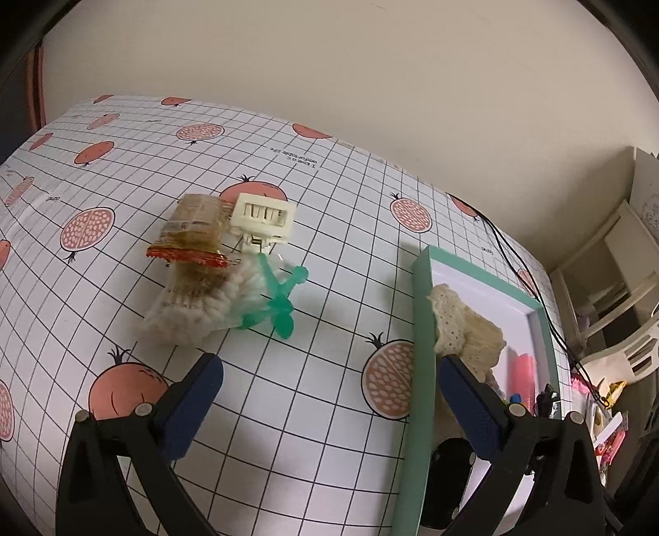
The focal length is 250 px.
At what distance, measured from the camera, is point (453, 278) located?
0.260 meters

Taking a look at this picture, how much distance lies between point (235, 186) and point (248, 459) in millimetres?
247

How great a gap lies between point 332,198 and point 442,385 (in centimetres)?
23.0

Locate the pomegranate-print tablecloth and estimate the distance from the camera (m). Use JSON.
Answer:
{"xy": [329, 173], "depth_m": 0.304}

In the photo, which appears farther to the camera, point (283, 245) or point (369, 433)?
point (283, 245)

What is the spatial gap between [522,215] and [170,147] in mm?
633

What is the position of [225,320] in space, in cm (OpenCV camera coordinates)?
(-5.8, 2.1, 13.4)

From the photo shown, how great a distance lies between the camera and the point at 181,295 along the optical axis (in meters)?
0.131

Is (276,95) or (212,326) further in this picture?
(276,95)

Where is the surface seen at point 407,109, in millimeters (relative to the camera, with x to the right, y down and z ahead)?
(130, -288, 332)

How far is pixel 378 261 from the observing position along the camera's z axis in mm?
245

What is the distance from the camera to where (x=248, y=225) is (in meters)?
0.188

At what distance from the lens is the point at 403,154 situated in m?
0.388

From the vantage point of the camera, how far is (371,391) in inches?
6.83

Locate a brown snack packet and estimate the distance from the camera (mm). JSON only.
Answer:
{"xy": [191, 230], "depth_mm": 141}

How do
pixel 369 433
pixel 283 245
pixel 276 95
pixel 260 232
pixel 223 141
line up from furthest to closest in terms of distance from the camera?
pixel 276 95
pixel 223 141
pixel 283 245
pixel 260 232
pixel 369 433

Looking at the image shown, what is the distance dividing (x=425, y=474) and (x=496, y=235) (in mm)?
380

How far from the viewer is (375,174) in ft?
1.112

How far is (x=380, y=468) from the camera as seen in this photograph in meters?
0.142
